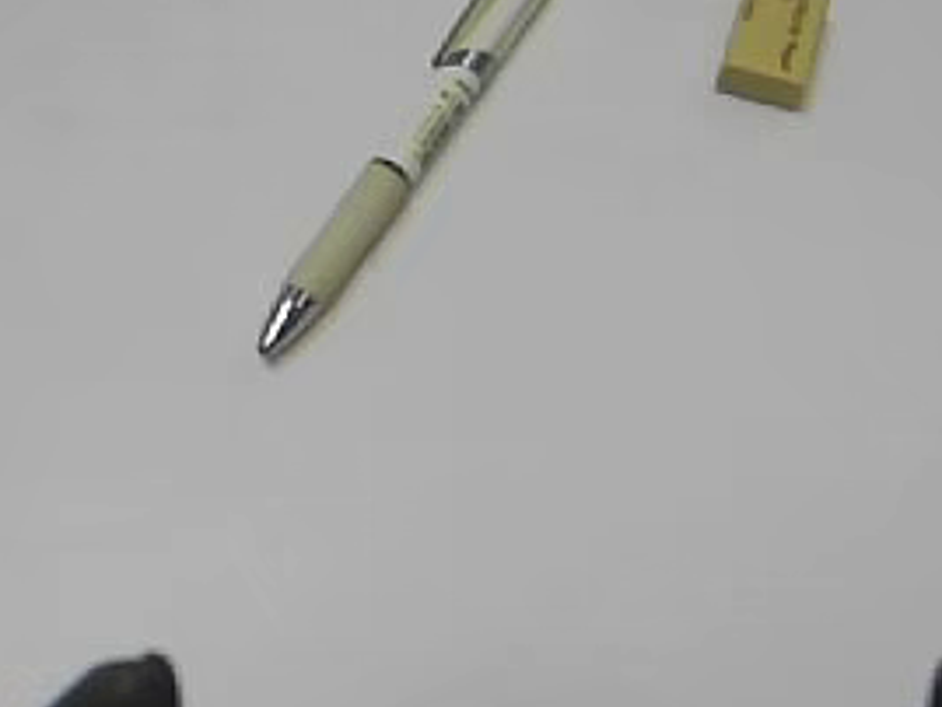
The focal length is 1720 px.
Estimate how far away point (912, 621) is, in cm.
35.6
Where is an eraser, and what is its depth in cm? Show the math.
Position in the image: (768, 68)
Opposite edges: (734, 28), (818, 49)
Size in pixels = √((818 - 734)² + (49 - 28)²) = 87 px
Actual size ≈ 2.1 cm
Distance = focal length × actual size / size in pixels = 1720 × 2.1 / 87 = 41.5 cm
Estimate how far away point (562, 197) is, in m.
0.404
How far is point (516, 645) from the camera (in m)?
0.350
